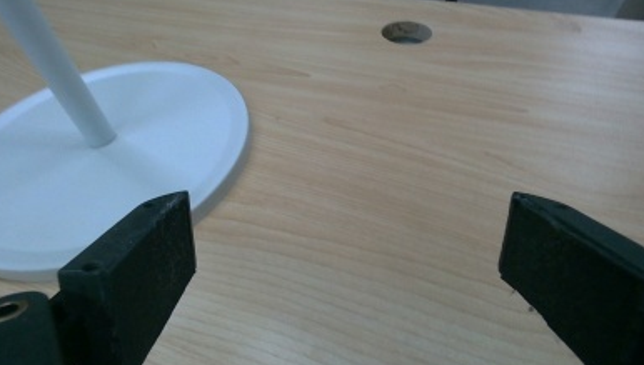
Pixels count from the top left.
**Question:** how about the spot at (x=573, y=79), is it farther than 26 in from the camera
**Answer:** nope

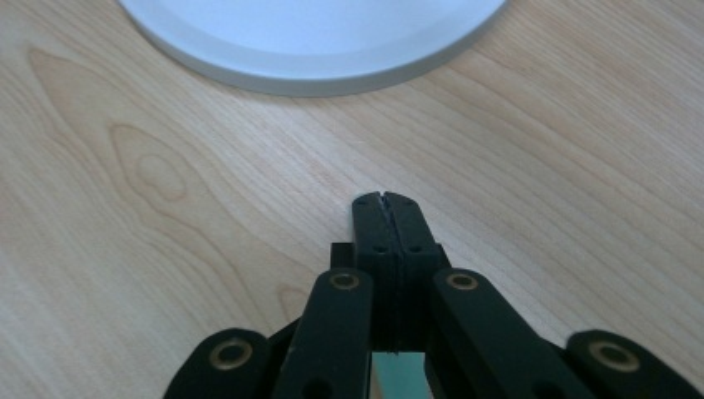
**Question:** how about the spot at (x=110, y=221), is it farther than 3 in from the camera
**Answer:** yep

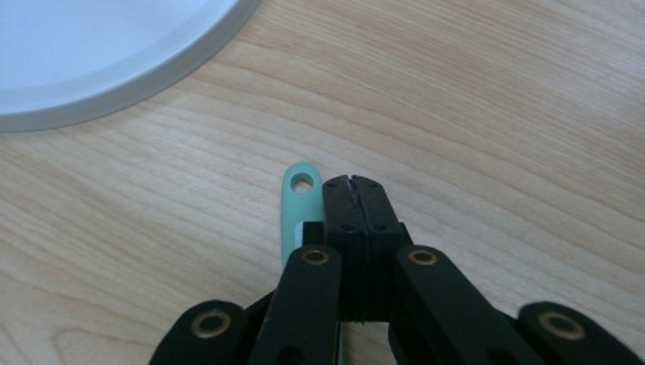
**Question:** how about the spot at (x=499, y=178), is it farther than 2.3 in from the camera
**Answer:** yep

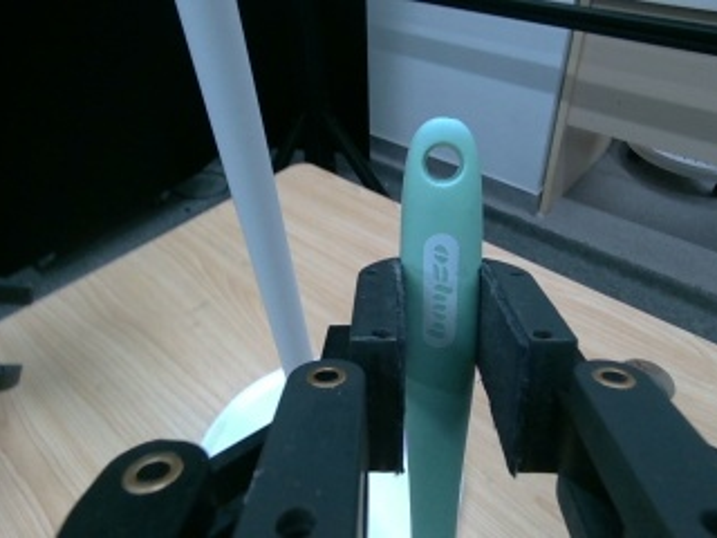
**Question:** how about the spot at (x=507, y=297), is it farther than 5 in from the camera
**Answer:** nope

